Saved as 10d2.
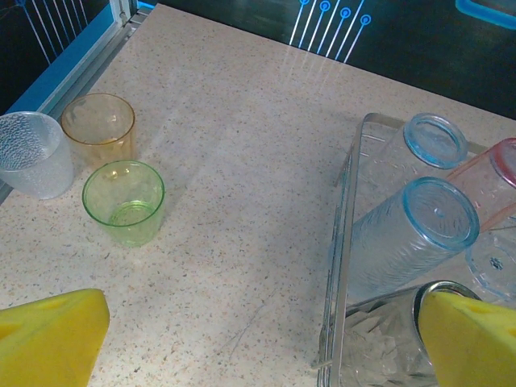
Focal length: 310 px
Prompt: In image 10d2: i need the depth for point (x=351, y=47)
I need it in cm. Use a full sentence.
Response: Point (x=351, y=47) sits 57.6 centimeters from the camera.

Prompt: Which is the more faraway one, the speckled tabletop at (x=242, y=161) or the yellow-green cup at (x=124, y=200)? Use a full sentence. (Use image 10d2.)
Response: Between the speckled tabletop at (x=242, y=161) and the yellow-green cup at (x=124, y=200), the more distant from the lens is the speckled tabletop.

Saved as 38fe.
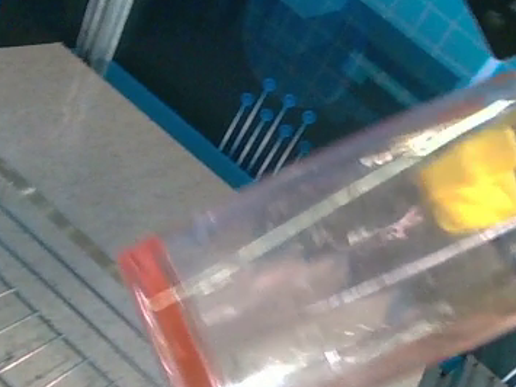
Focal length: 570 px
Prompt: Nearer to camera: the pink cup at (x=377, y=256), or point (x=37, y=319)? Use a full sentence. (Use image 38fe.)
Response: Between the pink cup at (x=377, y=256) and point (x=37, y=319), the one closer to the camera is the pink cup at (x=377, y=256).

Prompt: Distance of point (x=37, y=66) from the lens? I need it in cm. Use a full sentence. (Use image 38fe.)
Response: Looking through the camera, point (x=37, y=66) is about 81.9 centimeters away.

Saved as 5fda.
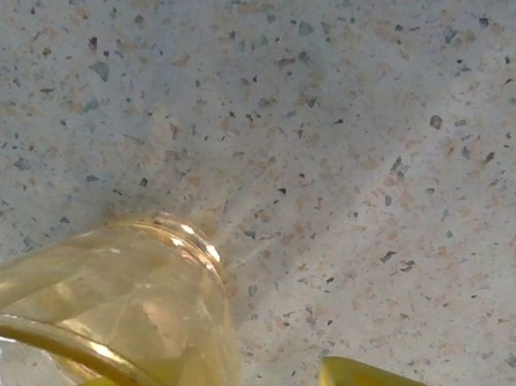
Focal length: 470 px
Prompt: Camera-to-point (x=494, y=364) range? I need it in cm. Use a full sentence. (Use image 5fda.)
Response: The depth of point (x=494, y=364) is 14.0 centimeters.

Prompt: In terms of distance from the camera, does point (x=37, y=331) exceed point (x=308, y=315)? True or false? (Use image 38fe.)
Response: true

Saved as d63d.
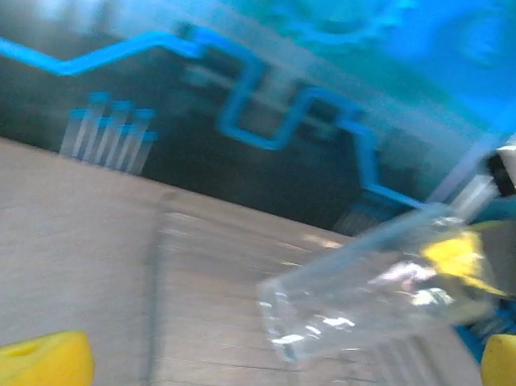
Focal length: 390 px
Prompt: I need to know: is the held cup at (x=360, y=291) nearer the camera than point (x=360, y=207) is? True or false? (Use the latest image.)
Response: true

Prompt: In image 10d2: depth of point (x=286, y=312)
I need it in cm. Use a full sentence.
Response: As far as I can tell, point (x=286, y=312) is 34.6 centimeters from the camera.

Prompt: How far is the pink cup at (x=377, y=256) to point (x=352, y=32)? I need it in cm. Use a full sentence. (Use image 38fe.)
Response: The distance separating the pink cup at (x=377, y=256) and point (x=352, y=32) is roughly 63.0 centimeters.

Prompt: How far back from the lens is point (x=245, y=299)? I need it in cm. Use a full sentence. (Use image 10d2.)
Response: The depth of point (x=245, y=299) is 34.5 centimeters.

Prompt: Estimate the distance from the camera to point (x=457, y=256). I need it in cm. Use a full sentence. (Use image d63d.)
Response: The depth of point (x=457, y=256) is 27.8 centimeters.

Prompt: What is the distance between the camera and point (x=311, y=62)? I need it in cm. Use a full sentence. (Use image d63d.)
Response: Along the camera's viewing axis, point (x=311, y=62) is 70.2 centimeters out.

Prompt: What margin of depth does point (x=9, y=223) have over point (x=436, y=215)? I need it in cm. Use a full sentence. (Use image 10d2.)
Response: Along the depth axis, point (x=9, y=223) lies beyond point (x=436, y=215) by 8.8 centimeters.

